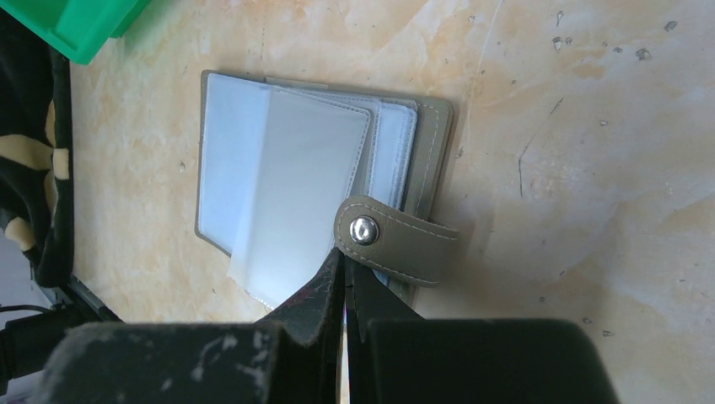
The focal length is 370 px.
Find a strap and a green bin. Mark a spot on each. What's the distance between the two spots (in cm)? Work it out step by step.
Strap: pixel (411, 252), depth ≈ 12.0 cm
Green bin: pixel (75, 24), depth ≈ 26.1 cm
Offset in the image plane ≈ 26.6 cm
Depth offset = 26.1 − 12.0 = 14.1 cm
Total distance = √(offset in the image plane² + depth offset²) = √(26.6² + 14.1²) = 30.1 cm
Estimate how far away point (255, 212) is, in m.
0.181
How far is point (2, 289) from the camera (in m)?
0.607
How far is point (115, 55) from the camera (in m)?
0.319
